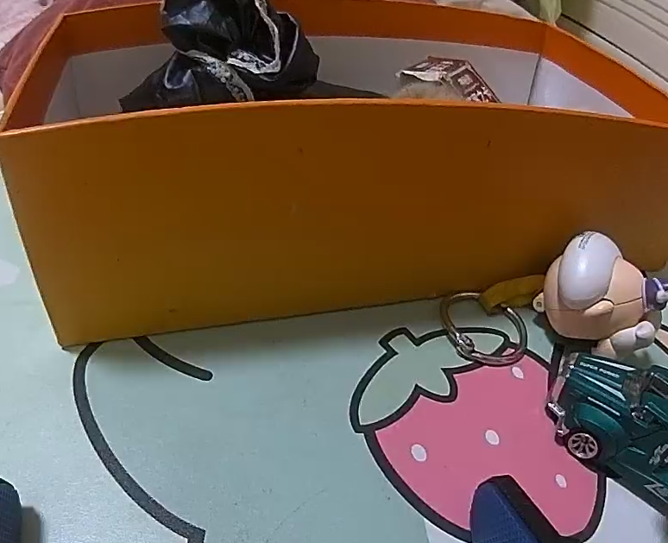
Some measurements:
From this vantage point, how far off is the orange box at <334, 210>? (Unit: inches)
5.2 in
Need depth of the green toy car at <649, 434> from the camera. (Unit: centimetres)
11.6 cm
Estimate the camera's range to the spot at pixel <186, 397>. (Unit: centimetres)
13.0 cm
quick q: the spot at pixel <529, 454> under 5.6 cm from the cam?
Nope
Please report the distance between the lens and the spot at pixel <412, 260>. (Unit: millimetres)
153 mm
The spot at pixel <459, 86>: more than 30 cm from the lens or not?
Nope
